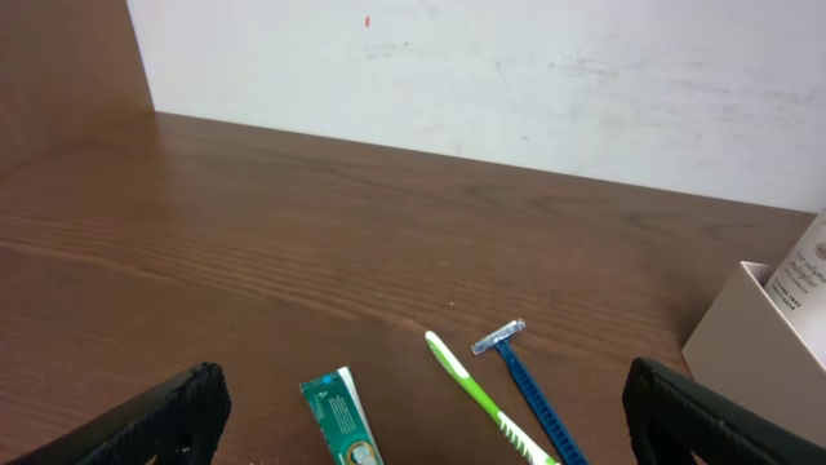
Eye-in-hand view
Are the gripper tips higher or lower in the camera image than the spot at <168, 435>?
Higher
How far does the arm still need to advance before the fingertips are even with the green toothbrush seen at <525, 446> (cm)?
Roughly 9.4 centimeters
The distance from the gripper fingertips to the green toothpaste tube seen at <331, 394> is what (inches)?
Roughly 7.4 inches
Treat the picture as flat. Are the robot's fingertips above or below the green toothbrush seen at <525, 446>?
Above
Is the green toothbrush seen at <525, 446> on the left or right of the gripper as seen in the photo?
Right
